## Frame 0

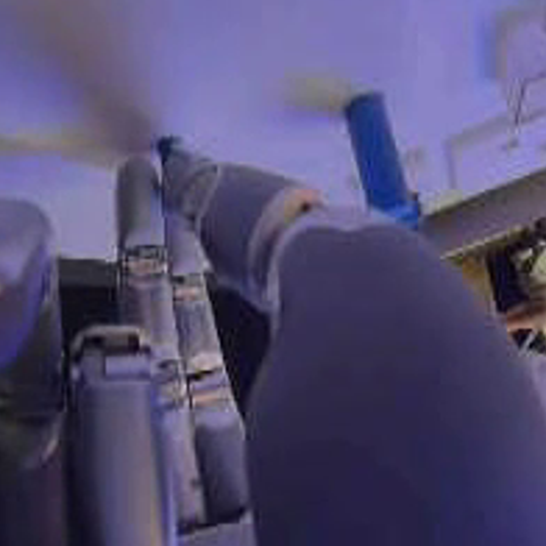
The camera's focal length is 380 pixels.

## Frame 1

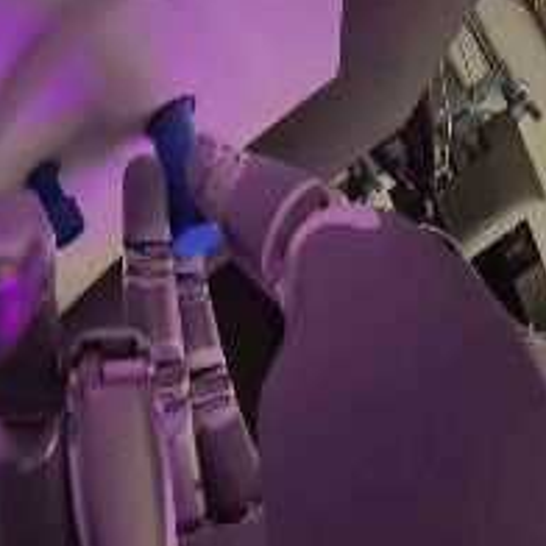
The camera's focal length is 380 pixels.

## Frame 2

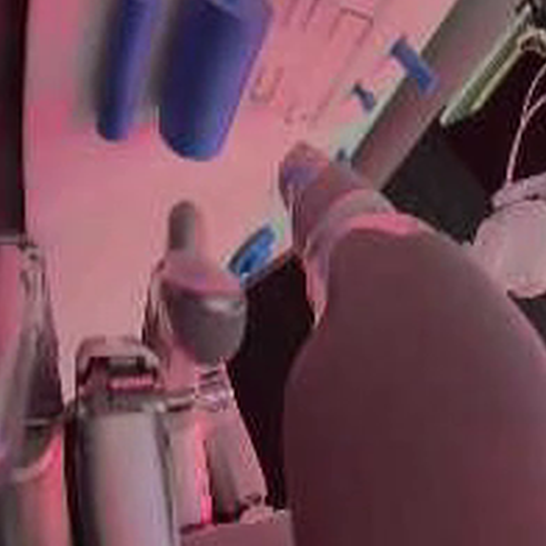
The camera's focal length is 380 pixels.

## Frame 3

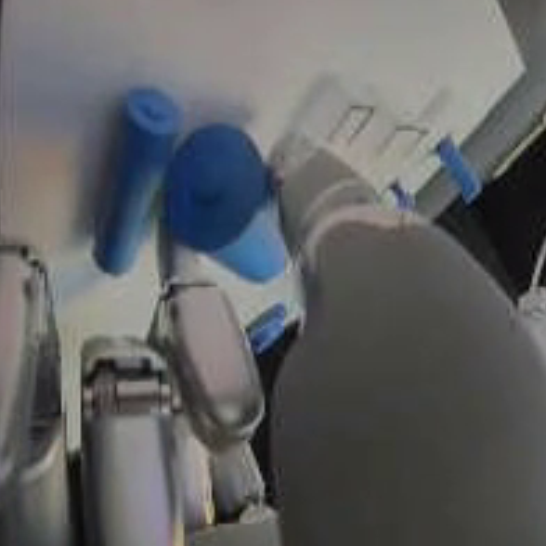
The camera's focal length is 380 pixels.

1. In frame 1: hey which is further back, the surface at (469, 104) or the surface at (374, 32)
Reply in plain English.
In terms of distance to the camera, between the surface at (469, 104) and the surface at (374, 32) the larger belongs to the surface at (469, 104).
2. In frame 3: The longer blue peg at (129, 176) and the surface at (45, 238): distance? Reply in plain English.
distance from the longer blue peg at (129, 176) to the surface at (45, 238) is roughly 1.5 inches
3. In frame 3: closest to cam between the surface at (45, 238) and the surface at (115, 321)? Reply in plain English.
Of the surface at (45, 238) and the surface at (115, 321), the camera is closer to the surface at (45, 238).
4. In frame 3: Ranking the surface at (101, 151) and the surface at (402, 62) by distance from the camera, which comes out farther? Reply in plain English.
Looking at the surface at (101, 151) and the surface at (402, 62), the one further back is the surface at (402, 62).
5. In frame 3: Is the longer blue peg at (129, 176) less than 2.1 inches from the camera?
No.
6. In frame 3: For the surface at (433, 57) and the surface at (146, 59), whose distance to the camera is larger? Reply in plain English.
In terms of distance to the camera, between the surface at (433, 57) and the surface at (146, 59) the larger belongs to the surface at (433, 57).
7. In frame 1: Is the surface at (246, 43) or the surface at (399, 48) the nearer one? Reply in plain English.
Between the surface at (246, 43) and the surface at (399, 48), the one more in the foreground is the surface at (246, 43).
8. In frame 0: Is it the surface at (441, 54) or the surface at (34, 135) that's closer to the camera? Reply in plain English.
Of the two, the surface at (441, 54) and the surface at (34, 135), the one nearest the camera is the surface at (34, 135).
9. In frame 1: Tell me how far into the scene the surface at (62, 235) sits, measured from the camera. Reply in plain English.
The range from the camera to the surface at (62, 235) is 4.2 inches.
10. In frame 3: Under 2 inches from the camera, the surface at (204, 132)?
No.
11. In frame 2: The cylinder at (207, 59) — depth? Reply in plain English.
The z-distance from the camera to the cylinder at (207, 59) is 5.0 inches.
